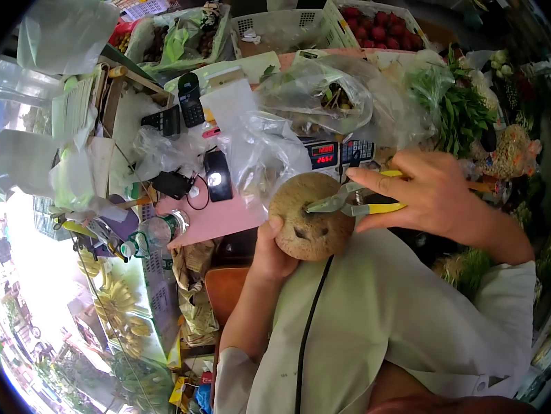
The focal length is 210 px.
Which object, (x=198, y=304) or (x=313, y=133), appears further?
(x=198, y=304)

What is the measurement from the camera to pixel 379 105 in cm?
34.8

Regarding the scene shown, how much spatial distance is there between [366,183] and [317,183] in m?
0.07

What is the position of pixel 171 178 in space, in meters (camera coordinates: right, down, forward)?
(-0.309, -0.084, 0.569)

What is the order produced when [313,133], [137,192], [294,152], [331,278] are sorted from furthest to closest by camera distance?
[137,192] → [313,133] → [294,152] → [331,278]

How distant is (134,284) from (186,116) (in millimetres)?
987

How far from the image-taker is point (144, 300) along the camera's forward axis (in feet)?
3.24

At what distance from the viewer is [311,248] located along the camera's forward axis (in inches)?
10.53

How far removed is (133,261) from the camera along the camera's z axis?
0.95m

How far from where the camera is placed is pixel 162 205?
676 millimetres

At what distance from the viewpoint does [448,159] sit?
168 millimetres

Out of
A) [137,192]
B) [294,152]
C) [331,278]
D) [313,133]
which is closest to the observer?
[331,278]

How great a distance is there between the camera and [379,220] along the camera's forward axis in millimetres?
232

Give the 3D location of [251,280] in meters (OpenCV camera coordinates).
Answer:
(-0.040, 0.121, 0.335)

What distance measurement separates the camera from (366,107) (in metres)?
0.29

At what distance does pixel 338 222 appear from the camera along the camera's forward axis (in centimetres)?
25.8

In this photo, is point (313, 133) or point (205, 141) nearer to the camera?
point (313, 133)

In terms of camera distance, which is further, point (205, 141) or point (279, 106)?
point (205, 141)

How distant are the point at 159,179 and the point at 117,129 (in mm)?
252

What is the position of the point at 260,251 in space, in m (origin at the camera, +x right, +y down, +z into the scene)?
(-0.022, 0.064, 0.300)

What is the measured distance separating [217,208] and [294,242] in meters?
0.47

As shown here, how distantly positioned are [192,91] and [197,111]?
77mm

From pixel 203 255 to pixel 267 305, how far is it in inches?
35.35
